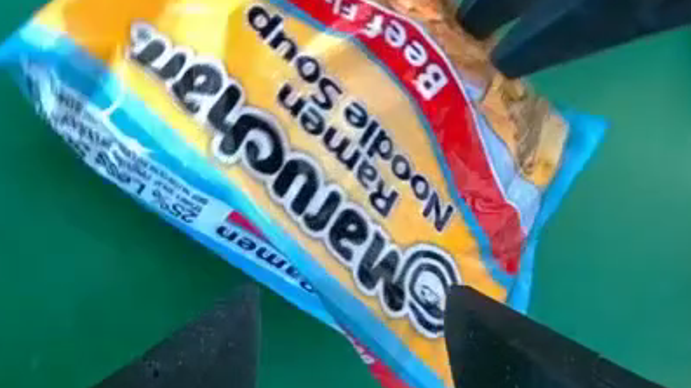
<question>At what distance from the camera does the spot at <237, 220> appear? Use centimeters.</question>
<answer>~11.9 centimeters</answer>
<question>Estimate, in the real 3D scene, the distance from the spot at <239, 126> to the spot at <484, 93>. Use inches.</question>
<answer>~3.2 inches</answer>
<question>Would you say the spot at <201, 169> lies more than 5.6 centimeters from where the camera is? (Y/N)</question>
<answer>Y</answer>
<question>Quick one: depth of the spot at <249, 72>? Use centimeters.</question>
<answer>~12.4 centimeters</answer>
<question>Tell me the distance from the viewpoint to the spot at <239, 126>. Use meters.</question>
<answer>~0.121 meters</answer>
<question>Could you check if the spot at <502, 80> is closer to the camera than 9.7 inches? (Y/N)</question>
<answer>Y</answer>
